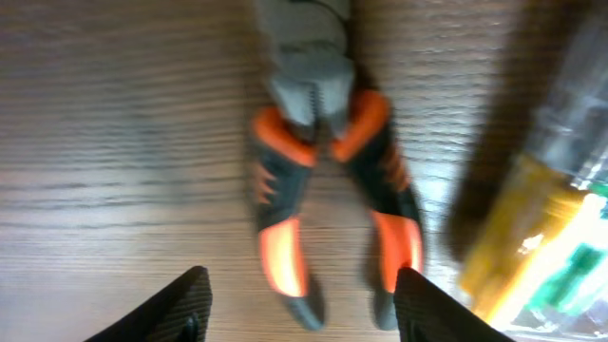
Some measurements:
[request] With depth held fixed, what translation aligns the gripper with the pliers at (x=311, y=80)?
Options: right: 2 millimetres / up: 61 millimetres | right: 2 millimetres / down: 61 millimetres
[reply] right: 2 millimetres / up: 61 millimetres
